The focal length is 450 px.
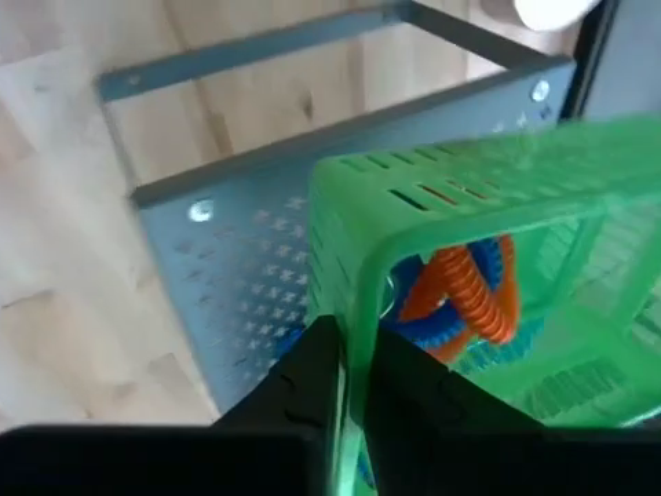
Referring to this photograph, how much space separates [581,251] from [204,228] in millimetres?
144

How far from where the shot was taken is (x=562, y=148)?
105 millimetres

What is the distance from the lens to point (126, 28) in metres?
0.232

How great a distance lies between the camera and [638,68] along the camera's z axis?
1.531 ft

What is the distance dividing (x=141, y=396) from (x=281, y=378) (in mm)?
406

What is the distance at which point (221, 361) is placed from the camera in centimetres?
22.3

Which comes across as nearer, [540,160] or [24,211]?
[540,160]

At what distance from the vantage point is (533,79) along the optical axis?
21.3 centimetres

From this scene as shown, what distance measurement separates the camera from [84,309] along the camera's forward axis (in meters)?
0.326

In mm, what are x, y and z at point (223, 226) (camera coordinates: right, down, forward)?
(-41, -8, 171)

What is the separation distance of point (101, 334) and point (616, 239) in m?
0.349

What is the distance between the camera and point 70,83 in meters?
0.235

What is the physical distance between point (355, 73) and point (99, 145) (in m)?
0.180

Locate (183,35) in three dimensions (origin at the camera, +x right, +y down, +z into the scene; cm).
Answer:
(-8.4, -12.1, 25.0)

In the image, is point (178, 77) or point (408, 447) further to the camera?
point (178, 77)

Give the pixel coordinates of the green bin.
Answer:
[550,221]

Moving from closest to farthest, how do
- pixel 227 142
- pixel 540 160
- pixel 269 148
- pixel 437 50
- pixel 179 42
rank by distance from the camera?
pixel 540 160 → pixel 269 148 → pixel 179 42 → pixel 227 142 → pixel 437 50

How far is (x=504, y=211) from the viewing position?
0.079 m
